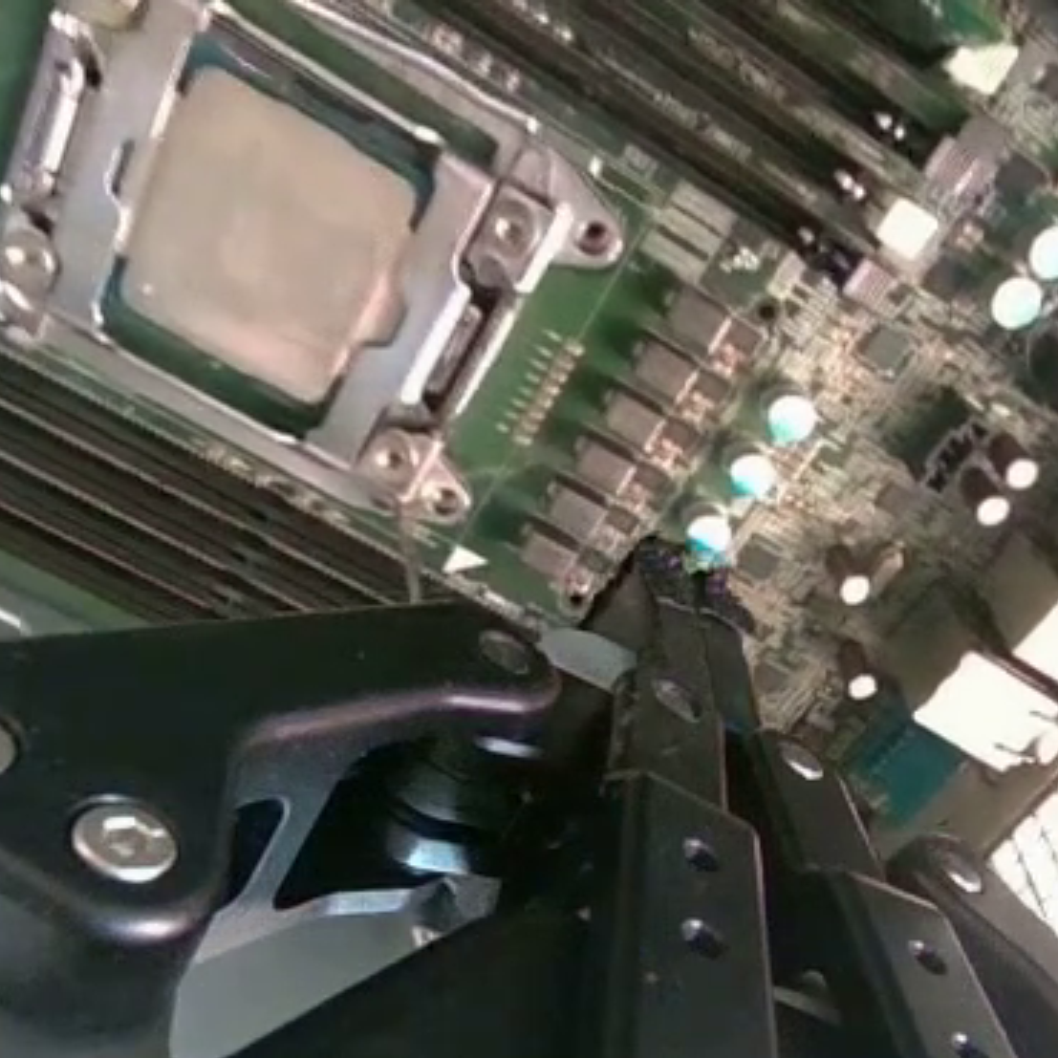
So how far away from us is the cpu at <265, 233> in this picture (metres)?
Roughly 0.186m.
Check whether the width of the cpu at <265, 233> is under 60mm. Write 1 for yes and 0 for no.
1
